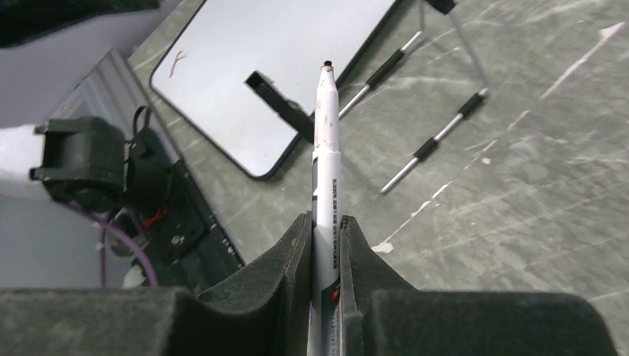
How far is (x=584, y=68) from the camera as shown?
0.338 metres

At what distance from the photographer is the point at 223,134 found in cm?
50.6

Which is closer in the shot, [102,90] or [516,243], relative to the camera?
[516,243]

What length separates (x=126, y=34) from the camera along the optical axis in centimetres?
66.1

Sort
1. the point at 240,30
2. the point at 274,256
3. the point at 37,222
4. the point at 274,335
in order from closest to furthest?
the point at 274,335 → the point at 274,256 → the point at 240,30 → the point at 37,222

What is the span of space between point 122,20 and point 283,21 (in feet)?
0.986

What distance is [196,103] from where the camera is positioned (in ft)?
1.779

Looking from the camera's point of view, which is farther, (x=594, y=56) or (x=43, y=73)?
(x=43, y=73)

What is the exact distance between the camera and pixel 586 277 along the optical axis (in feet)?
0.973

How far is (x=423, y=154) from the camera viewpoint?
15.02 inches

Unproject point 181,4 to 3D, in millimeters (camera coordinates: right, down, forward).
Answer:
(-208, -273, 623)

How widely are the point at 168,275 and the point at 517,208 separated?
0.392 m

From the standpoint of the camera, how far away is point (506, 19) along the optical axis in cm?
38.2

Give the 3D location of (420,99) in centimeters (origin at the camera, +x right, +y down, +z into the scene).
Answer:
(11.2, -8.3, 40.2)

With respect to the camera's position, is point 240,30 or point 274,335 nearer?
point 274,335

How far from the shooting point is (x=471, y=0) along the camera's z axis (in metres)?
0.406

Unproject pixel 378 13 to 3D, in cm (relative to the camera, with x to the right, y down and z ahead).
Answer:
(7.3, -18.8, 43.8)

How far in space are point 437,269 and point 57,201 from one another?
0.378m

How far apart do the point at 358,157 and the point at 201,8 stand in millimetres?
365

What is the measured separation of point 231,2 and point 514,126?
43.0 centimetres

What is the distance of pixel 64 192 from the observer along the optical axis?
1.291 feet

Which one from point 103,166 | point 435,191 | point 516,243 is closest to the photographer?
point 516,243

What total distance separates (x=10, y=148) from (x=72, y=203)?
0.074 meters
